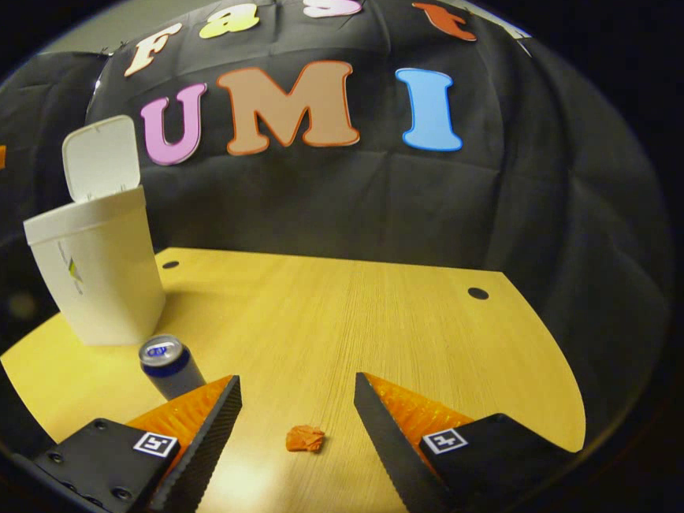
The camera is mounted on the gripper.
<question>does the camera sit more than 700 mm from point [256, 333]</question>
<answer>No</answer>
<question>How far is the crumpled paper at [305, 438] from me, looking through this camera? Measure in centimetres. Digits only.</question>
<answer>20.9</answer>
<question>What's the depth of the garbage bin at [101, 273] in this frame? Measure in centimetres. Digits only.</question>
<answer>24.4</answer>
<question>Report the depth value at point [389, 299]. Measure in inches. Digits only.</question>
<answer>20.8</answer>
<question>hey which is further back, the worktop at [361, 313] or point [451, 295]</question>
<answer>point [451, 295]</answer>
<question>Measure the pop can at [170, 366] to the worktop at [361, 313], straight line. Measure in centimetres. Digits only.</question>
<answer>35.5</answer>
